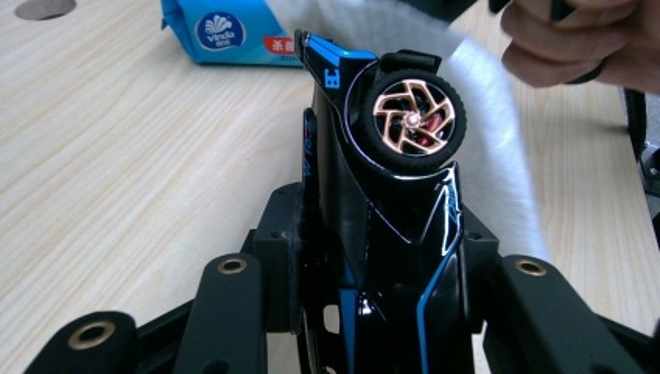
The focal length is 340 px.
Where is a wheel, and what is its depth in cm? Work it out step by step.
Position in the image: (411, 125)
Endpoints: (366, 99), (458, 145)
Apparent size = sqrt((458 - 366)**2 + (145 - 99)**2) = 103 px
Physical size ~ 2.2 cm
Depth = focal length * physical size / apparent size = 340 * 2.2 / 103 = 7.3 cm
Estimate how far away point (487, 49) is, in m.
0.321
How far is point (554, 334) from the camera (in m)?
0.052
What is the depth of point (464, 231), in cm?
7.7
